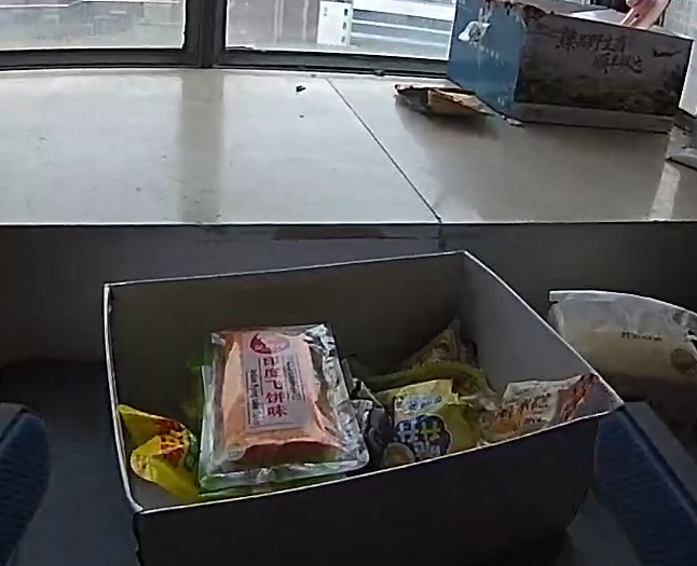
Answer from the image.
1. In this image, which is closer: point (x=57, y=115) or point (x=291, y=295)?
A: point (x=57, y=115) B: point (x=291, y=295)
B
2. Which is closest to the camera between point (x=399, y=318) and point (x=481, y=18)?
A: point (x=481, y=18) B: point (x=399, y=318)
B
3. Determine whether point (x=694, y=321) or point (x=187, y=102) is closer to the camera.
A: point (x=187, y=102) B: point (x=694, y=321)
B
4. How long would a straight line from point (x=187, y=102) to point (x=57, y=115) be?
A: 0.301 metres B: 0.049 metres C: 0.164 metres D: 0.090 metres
C
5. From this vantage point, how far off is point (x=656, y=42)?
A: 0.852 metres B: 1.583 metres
A
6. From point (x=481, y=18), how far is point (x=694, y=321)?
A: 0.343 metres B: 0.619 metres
B
